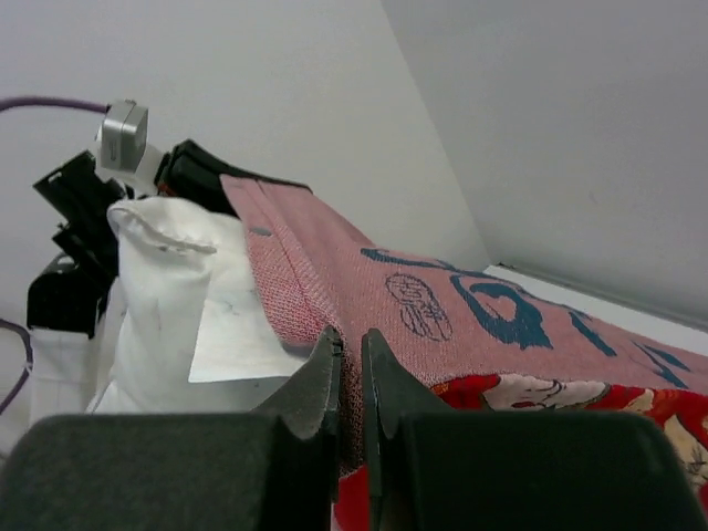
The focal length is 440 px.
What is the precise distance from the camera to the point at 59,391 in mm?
443

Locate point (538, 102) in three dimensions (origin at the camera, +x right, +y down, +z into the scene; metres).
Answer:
(0.303, -0.282, 0.732)

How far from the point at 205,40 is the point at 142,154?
0.514 meters

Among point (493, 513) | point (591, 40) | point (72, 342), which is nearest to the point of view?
point (493, 513)

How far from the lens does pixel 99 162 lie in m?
0.330

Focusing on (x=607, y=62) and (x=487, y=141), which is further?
(x=487, y=141)

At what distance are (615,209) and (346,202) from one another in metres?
0.530

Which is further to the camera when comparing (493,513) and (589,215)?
(589,215)

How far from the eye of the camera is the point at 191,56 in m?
0.755

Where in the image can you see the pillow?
(155, 299)

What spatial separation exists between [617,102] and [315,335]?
0.659m

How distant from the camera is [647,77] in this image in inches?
22.05

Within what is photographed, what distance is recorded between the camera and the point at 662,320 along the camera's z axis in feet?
2.532

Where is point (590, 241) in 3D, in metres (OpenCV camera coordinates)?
(0.451, -0.052, 0.844)

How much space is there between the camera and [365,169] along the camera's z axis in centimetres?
98.1

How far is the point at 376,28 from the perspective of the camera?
0.896m

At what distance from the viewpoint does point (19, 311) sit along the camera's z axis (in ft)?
2.403

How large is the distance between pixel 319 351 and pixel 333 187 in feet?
2.837
